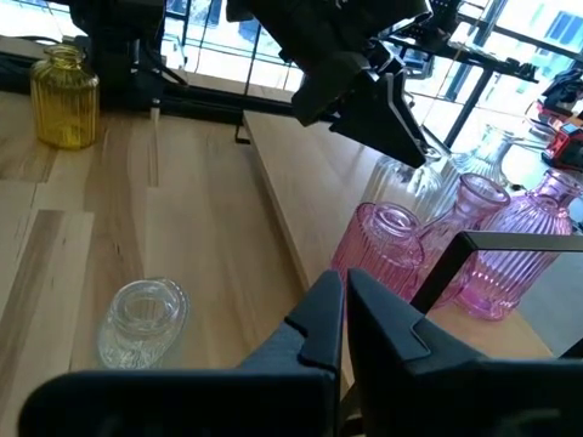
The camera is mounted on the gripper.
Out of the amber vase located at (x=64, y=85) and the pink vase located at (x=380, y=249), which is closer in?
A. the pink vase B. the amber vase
A.
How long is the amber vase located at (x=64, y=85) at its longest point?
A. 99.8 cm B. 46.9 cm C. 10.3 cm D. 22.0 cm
C.
